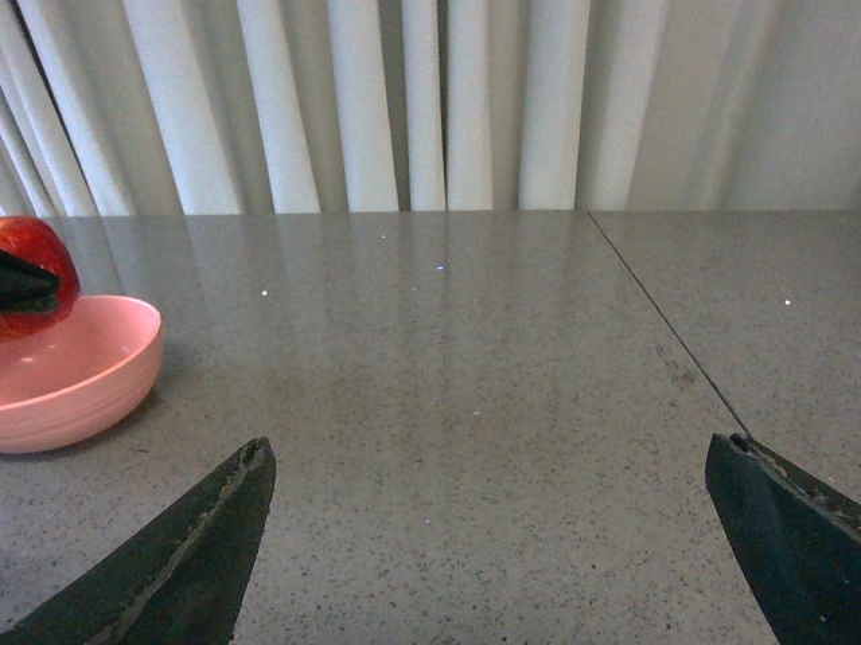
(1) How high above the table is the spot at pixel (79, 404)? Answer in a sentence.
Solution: Its height is 0.047 m.
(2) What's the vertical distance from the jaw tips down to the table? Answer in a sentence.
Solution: The tips are 0.158 m up.
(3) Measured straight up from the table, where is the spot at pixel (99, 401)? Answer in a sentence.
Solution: Its height is 0.042 m.
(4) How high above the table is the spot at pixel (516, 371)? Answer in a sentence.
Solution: Its height is 0.000 m.
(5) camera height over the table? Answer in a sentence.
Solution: The camera is at 0.229 m.
